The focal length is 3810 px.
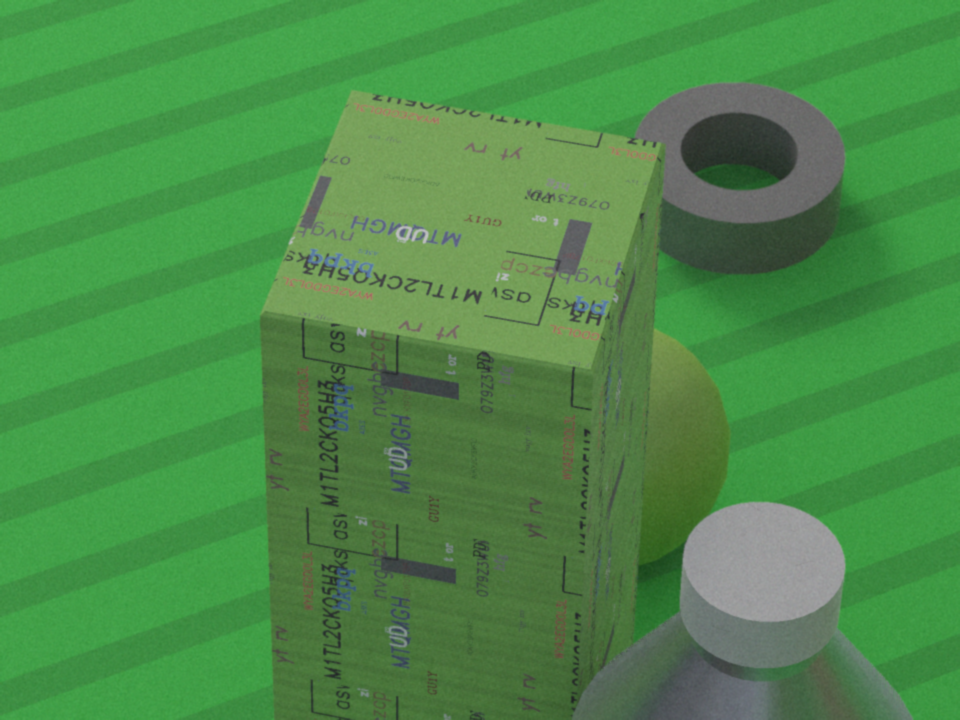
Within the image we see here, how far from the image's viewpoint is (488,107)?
1.08 m

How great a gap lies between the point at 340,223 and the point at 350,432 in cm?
4.1

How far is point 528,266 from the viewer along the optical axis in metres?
0.74

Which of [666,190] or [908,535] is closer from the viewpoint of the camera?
[908,535]

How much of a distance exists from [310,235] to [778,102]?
332mm

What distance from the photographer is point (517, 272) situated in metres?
0.73

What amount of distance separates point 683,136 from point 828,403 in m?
0.09

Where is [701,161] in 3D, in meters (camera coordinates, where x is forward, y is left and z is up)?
(1.056, -0.061, 0.055)

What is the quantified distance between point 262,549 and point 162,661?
0.143 feet

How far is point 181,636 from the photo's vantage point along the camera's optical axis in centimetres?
93.4

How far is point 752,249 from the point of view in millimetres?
1022

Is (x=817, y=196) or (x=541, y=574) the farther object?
(x=817, y=196)

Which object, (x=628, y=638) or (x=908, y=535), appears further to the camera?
(x=908, y=535)

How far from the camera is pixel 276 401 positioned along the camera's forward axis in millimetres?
742

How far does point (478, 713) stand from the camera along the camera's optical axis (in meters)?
0.79

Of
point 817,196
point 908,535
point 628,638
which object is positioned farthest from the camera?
point 817,196

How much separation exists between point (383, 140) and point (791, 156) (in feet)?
0.99

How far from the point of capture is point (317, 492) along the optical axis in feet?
2.48

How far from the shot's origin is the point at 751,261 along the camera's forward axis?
1025 millimetres

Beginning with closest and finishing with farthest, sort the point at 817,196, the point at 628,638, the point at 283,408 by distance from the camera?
the point at 283,408 → the point at 628,638 → the point at 817,196

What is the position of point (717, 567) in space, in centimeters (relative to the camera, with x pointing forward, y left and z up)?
(70.6, -4.4, -3.8)

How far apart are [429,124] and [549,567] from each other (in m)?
0.09

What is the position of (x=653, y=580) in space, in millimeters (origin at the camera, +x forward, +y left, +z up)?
(949, -43, -55)
